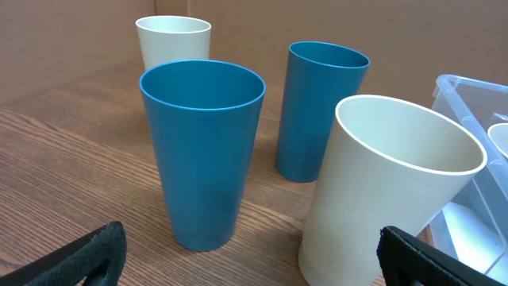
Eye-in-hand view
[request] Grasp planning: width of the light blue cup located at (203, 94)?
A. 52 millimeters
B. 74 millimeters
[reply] B. 74 millimeters
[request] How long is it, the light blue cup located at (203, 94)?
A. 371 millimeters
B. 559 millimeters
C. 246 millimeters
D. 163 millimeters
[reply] D. 163 millimeters
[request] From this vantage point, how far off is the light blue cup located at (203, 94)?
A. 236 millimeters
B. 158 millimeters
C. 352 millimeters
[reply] A. 236 millimeters
